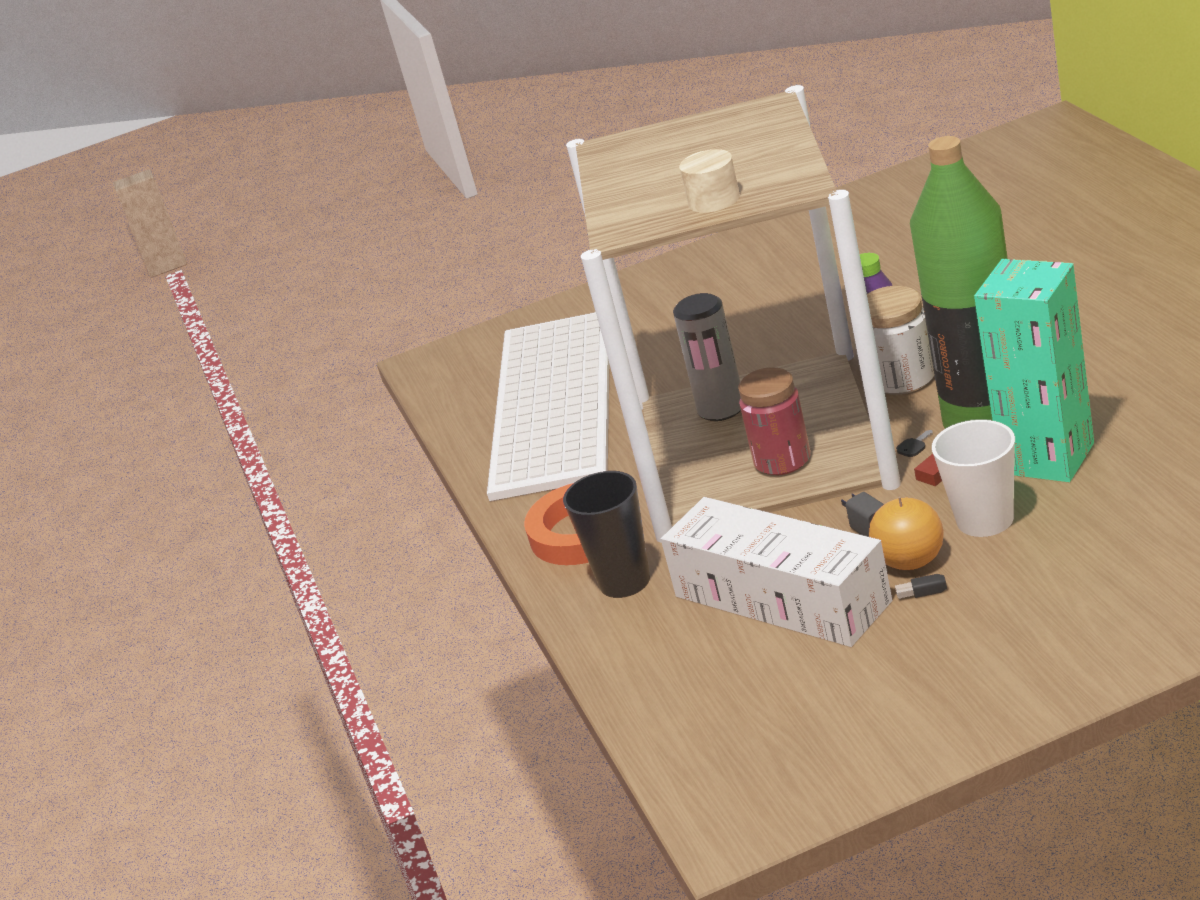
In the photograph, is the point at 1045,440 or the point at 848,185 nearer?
the point at 1045,440

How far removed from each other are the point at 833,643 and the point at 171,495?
2641 mm

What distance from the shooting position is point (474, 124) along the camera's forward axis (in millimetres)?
5515

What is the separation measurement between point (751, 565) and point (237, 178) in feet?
13.46

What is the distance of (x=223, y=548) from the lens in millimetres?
3908

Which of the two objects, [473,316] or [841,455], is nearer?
[841,455]

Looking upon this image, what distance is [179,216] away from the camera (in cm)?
545.0

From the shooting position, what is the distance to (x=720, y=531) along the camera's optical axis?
1811 mm

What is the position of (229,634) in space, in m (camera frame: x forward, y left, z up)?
(3.645, 0.697, -0.347)

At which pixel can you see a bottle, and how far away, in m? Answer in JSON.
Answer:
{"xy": [955, 276], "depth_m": 1.866}

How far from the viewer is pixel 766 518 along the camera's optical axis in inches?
71.32

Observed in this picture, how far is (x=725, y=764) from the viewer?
5.405 feet

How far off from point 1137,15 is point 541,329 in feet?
2.66

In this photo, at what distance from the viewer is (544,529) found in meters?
1.97

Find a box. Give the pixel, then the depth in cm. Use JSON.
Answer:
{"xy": [1036, 365], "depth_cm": 181.0}

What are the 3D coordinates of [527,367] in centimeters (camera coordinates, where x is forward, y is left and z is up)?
(227.7, 8.5, 9.7)

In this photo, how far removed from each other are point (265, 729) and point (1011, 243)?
66.41 inches

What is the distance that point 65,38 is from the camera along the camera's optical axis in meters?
6.12

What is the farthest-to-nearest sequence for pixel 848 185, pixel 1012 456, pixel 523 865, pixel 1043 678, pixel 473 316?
pixel 473 316 > pixel 523 865 > pixel 848 185 > pixel 1012 456 > pixel 1043 678
